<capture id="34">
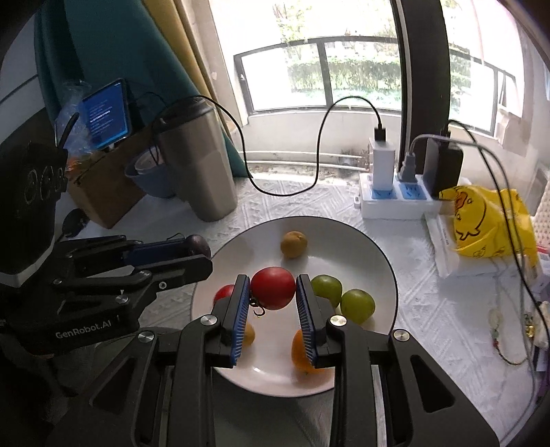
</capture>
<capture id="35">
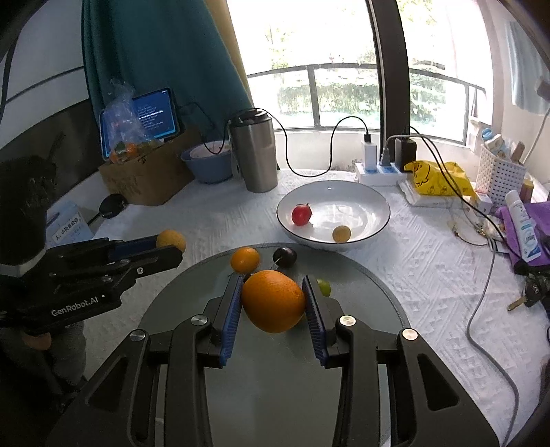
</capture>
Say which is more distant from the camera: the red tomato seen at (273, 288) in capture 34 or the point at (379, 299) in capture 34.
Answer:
the point at (379, 299) in capture 34
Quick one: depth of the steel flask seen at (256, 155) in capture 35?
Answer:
39.5 cm
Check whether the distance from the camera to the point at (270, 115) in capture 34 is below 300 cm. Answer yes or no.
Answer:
yes
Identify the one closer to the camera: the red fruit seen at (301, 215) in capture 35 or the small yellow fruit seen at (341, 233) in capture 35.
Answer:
the small yellow fruit
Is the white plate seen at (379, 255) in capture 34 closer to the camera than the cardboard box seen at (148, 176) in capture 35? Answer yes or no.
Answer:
yes
